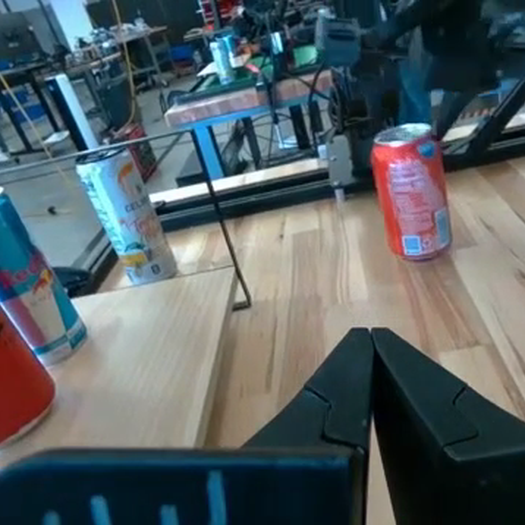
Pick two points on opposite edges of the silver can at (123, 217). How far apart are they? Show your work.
Real size: about 5.7 cm
Edge pixels: (104, 226), (152, 204)
Apparent size = sqrt((152 - 104)^2 + (226 - 204)^2) = 53 px
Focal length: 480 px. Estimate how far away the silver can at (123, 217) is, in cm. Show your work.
Depth = focal length * real size / apparent size = 480 * 5.7 / 53 = 51.6 cm
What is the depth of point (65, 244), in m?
3.046
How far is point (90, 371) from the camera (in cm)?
36.1
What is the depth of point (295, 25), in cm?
188.7
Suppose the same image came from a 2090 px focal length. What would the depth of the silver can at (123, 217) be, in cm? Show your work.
Depth = focal length * real size / apparent size = 2090 * 5.7 / 53 = 224.8 cm
